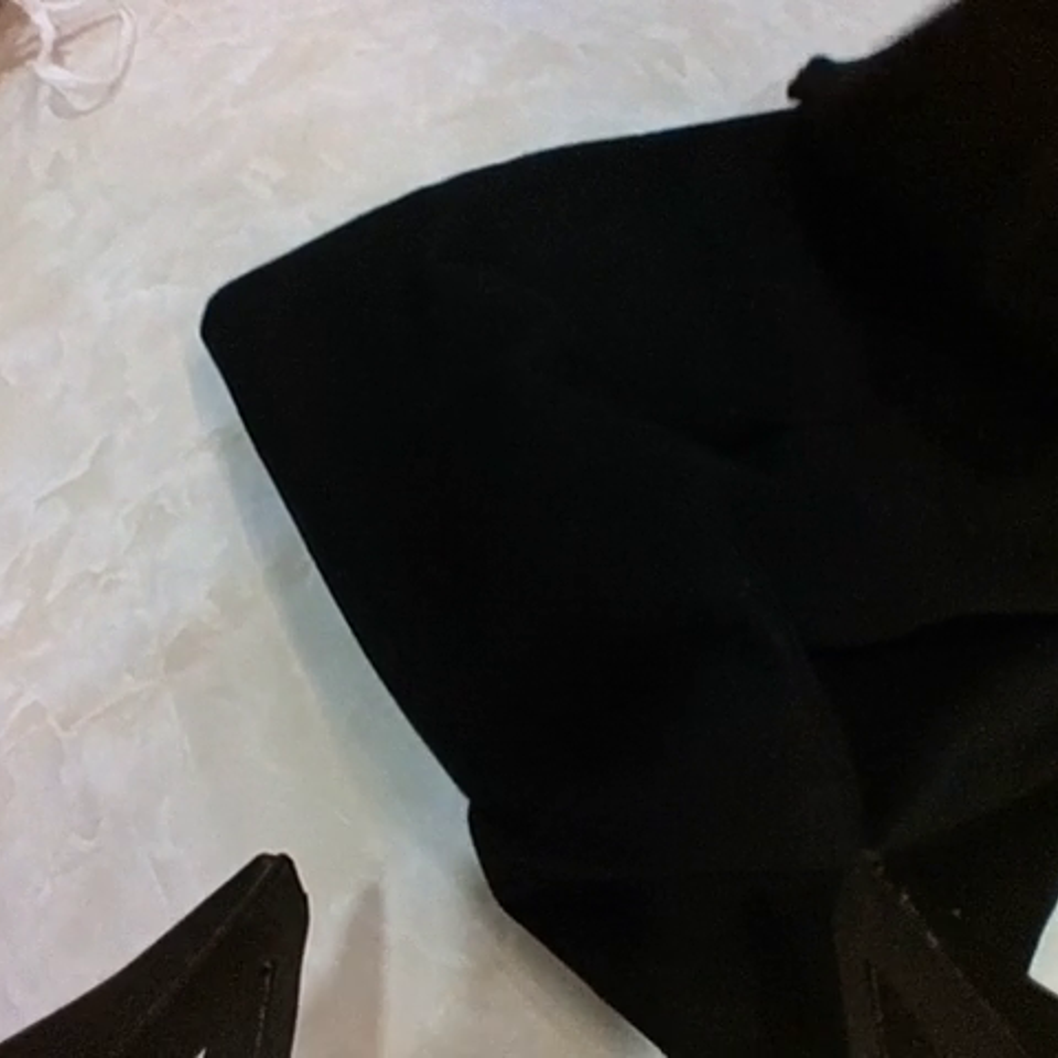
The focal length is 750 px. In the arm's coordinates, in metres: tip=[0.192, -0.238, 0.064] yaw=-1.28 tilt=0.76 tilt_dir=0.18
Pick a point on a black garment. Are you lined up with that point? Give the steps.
Black garment: at (545, 490)
Going straight down, the gripper lands at: (550, 871)
Gap right in the picture ≈ -0.001 m
Gap up in the picture ≈ 0.068 m
Picture right, in the arm's axes = (cos(yaw), sin(yaw)) = (cos(-1.28), sin(-1.28)) = (0.287, -0.958)
Picture up, in the arm's axes = (-sin(yaw), cos(yaw)) = (0.958, 0.287)
Move = gap right × picture right + gap up × picture up = -0.001 × (0.287, -0.958) + 0.068 × (0.958, 0.287) = (0.065, 0.020) m
Target = tip + move = (0.192, -0.238) + (0.065, 0.020) = (0.257, -0.218) m
Distance to move = √(0.065² + 0.020²) = 0.068 m
Lined up (within 0.02 m)? 0.068 ≥ 0.02, so no
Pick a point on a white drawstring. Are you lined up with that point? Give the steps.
White drawstring: at (80, 93)
Going straight down, the gripper lands at: (550, 871)
Gap right in the picture ≈ -0.181 m
Gap up in the picture ≈ 0.241 m
Picture right, in the arm's axes = (cos(yaw), sin(yaw)) = (cos(-1.28), sin(-1.28)) = (0.287, -0.958)
Picture up, in the arm's axes = (-sin(yaw), cos(yaw)) = (0.958, 0.287)
Move = gap right × picture right + gap up × picture up = -0.181 × (0.287, -0.958) + 0.241 × (0.958, 0.287) = (0.179, 0.243) m
Target = tip + move = (0.192, -0.238) + (0.179, 0.243) = (0.371, 0.005) m
Distance to move = √(0.179² + 0.243²) = 0.302 m
Lined up (within 0.02 m)? 0.302 ≥ 0.02, so no
